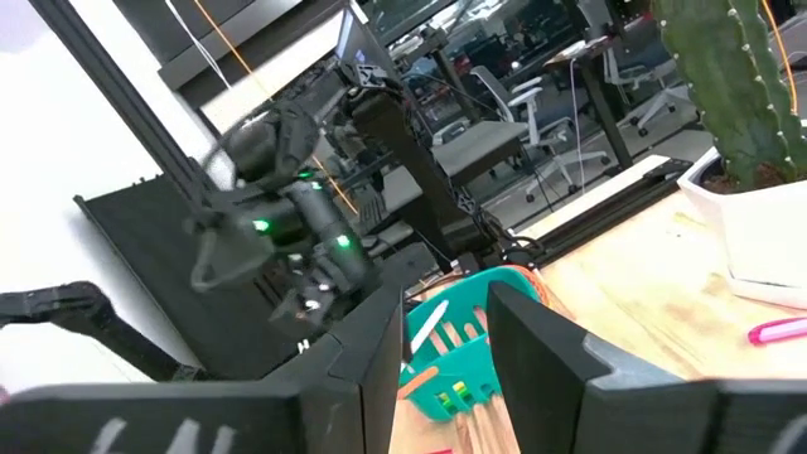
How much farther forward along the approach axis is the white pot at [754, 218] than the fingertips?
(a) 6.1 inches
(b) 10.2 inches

b

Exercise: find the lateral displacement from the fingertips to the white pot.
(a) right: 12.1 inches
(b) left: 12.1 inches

a

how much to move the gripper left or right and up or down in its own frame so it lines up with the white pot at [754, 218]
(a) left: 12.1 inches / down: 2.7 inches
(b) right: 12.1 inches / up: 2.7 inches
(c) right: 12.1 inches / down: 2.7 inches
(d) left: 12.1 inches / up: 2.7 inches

c

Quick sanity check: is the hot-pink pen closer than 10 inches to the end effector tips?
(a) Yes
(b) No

b

